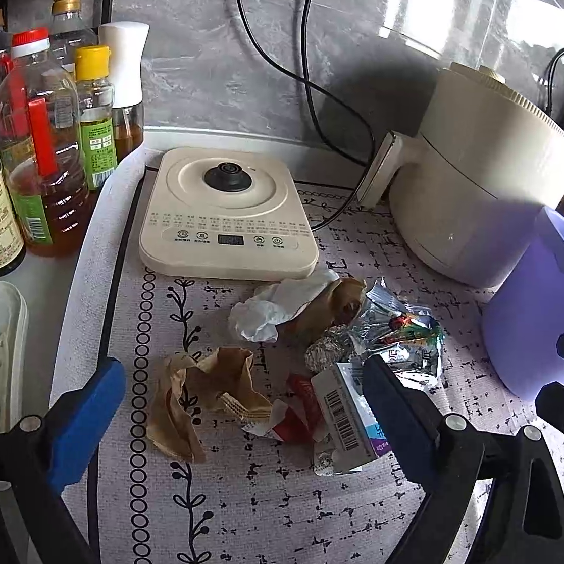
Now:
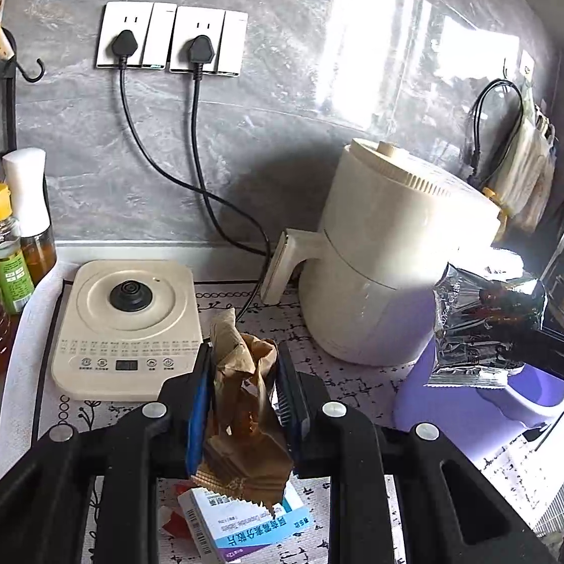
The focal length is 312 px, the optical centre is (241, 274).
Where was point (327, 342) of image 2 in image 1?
[423, 248]
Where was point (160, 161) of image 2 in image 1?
[267, 51]
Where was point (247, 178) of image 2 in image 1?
[348, 83]
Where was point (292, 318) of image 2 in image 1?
[385, 225]
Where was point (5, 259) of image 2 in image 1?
[92, 123]
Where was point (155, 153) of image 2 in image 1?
[262, 43]
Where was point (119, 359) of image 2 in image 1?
[222, 234]
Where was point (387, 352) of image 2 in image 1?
[477, 269]
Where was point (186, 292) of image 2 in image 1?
[285, 181]
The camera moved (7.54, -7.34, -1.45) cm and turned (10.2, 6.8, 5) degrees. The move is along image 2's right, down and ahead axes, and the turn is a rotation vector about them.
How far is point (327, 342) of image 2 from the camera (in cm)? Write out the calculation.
Same point in image 1: (423, 248)
Lens distortion: too large to triangulate
Depth ≈ 38.1 cm
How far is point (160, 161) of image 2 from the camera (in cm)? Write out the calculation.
Same point in image 1: (267, 51)
Lens distortion: too large to triangulate
Depth ≈ 38.3 cm
